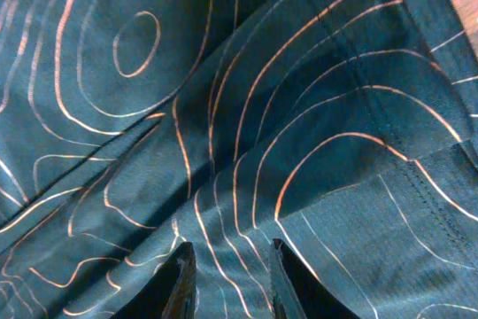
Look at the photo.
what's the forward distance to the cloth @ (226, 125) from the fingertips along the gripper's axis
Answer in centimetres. 3.4
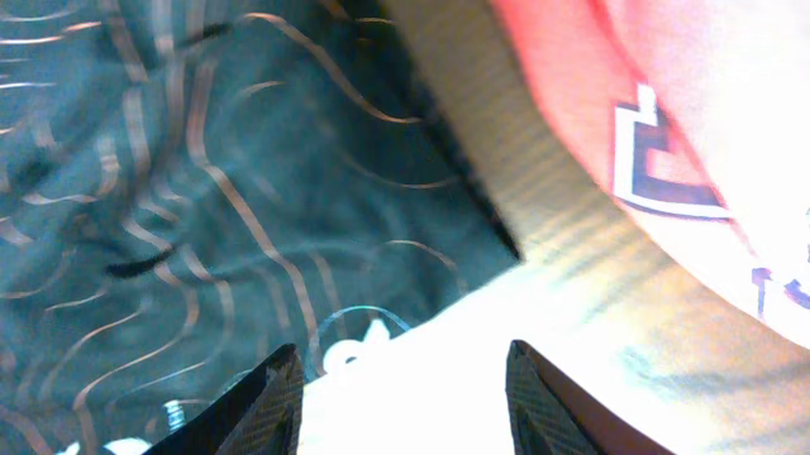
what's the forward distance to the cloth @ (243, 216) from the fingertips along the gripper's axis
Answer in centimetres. 7.3
